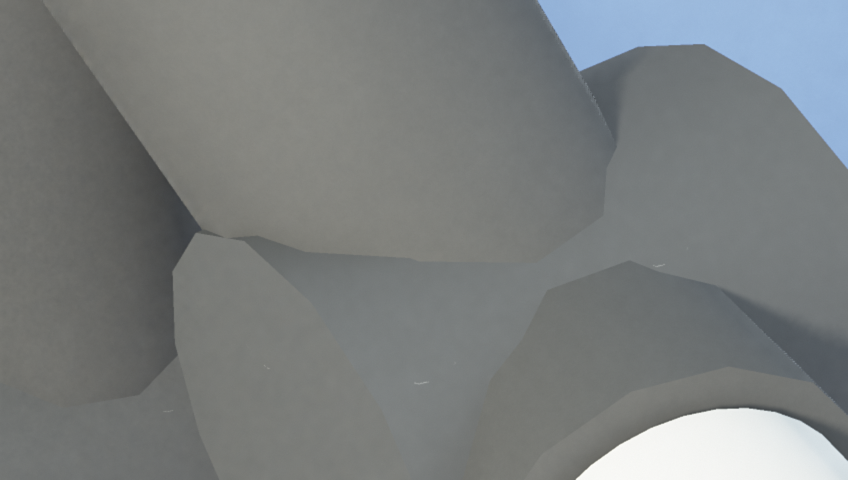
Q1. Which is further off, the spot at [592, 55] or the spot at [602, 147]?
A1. Of the spot at [592, 55] and the spot at [602, 147], the more remote from the camera is the spot at [592, 55].

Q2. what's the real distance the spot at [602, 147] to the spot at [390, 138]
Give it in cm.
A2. The direct distance between the spot at [602, 147] and the spot at [390, 138] works out to 4.8 centimeters.

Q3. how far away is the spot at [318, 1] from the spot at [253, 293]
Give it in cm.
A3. The actual distance between the spot at [253, 293] and the spot at [318, 1] is close to 5.9 centimeters.

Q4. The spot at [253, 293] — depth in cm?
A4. The distance between the lens and the spot at [253, 293] is 32.7 centimeters.

